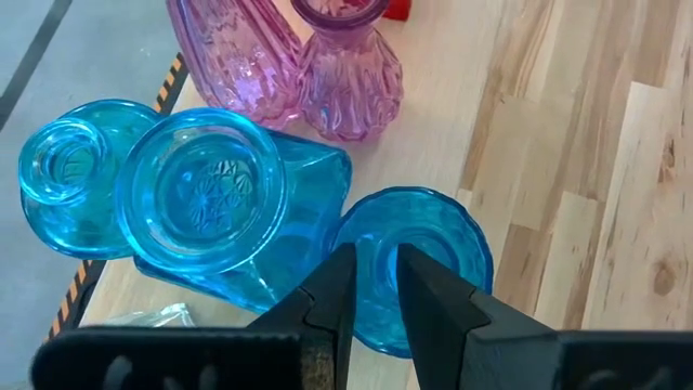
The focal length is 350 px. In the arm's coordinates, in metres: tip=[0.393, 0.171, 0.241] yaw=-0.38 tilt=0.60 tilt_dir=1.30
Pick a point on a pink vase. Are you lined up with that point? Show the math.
Pink vase: at (350, 79)
Spot straight below the gripper: (381, 259)
Error right in the image: about -0.012 m
Error up in the image: about 0.084 m
Image right, in the arm's axes = (cos(yaw), sin(yaw)) = (cos(-0.38), sin(-0.38)) = (0.929, -0.371)
Image up, in the arm's axes = (-sin(yaw), cos(yaw)) = (0.371, 0.929)
Move = error right * image right + error up * image up = -0.012 * (0.929, -0.371) + 0.084 * (0.371, 0.929) = (0.020, 0.082) m
Target = tip + move = (0.393, 0.171) + (0.020, 0.082) = (0.413, 0.253) m
Distance to move = sqrt(0.020^2 + 0.082^2) = 0.084 m
Lined up (within 0.02 m)? 0.084 >= 0.02, so no
